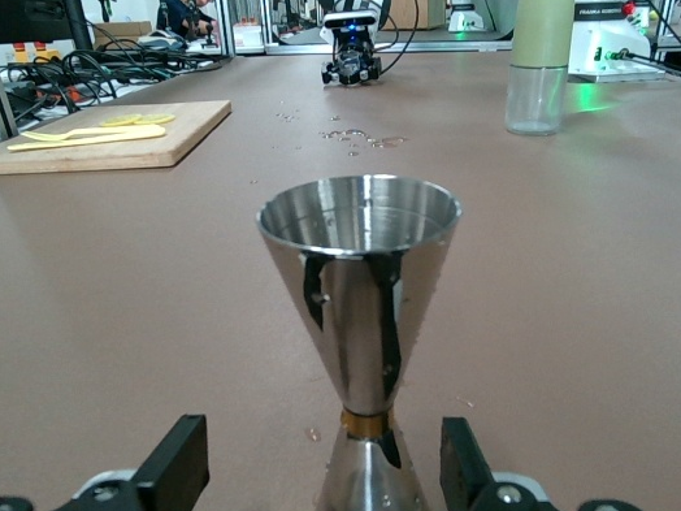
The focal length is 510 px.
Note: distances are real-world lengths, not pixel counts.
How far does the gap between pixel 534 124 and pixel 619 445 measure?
519 mm

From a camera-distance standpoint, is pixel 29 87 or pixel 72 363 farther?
pixel 29 87

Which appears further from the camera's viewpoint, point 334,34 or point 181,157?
point 334,34

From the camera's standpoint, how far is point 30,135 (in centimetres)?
62.5

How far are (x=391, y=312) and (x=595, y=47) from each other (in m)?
1.10

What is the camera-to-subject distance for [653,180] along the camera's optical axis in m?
0.47

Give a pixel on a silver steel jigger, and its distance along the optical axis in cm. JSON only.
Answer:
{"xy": [360, 316], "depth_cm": 11.1}

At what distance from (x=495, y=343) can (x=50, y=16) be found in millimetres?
1471

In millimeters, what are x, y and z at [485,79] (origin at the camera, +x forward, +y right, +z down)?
(1101, 323, -392)

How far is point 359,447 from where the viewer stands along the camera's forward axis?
0.489 ft

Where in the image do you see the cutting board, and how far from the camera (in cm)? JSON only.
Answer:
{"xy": [131, 155], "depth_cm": 56.0}

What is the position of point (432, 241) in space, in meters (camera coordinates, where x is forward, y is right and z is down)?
(0.106, 0.019, -0.003)

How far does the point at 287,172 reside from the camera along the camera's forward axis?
52.9cm

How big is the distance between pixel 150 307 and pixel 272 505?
0.16m

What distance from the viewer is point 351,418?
0.471 feet

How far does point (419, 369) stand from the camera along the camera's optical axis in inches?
9.44

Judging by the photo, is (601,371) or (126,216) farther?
(126,216)

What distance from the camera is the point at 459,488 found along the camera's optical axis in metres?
0.12

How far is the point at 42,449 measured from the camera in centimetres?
20.7

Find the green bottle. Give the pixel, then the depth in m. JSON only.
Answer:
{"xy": [545, 25], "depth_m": 0.577}
